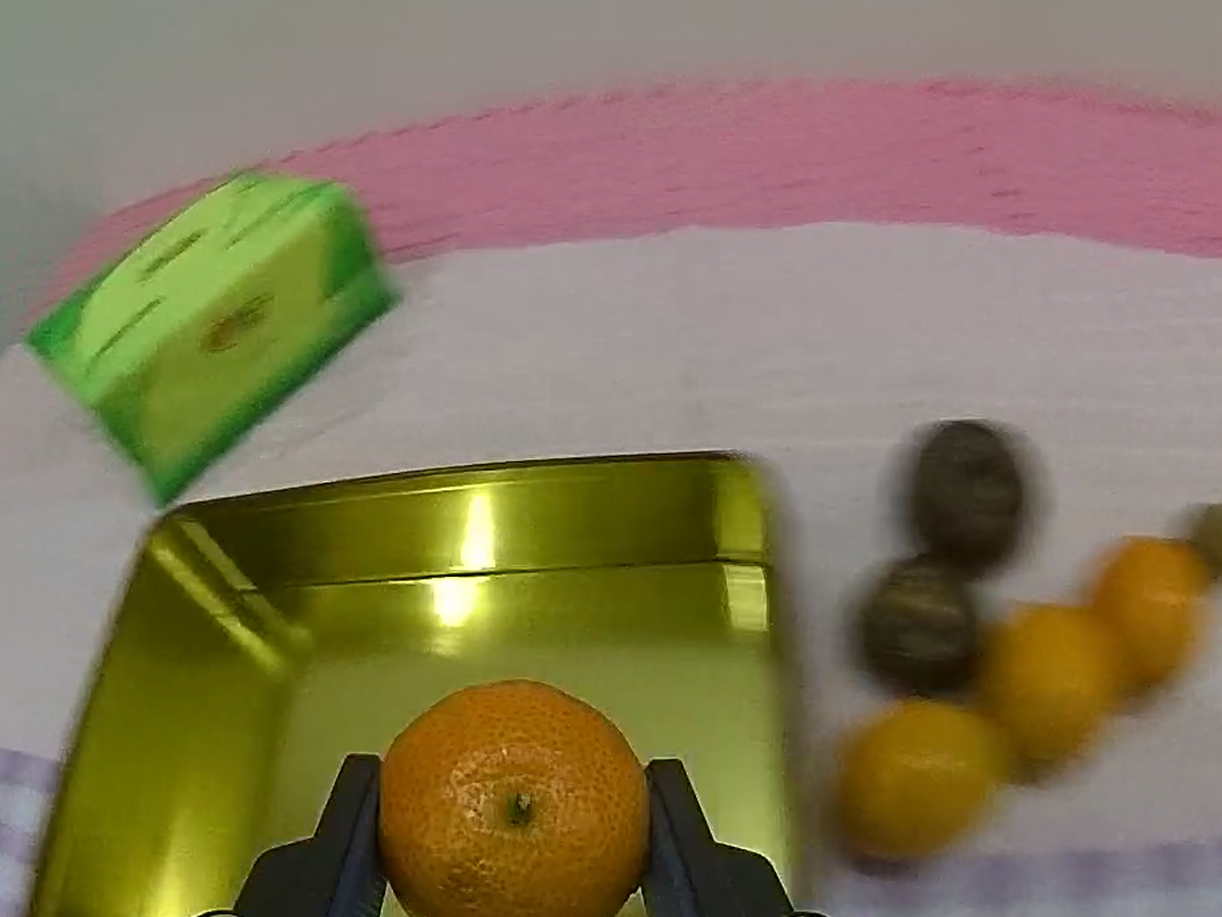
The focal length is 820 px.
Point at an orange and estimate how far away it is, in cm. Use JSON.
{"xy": [509, 791], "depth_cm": 9.8}
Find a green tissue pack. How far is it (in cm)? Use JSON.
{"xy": [258, 281], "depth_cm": 27.1}
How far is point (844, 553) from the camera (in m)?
0.211
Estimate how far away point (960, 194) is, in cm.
28.2
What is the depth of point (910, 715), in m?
0.155
